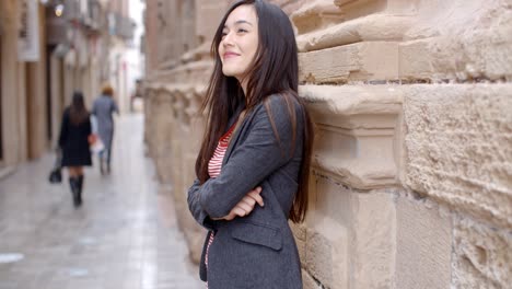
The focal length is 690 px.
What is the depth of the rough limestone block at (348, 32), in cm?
233.2
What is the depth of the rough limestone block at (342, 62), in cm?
234.6
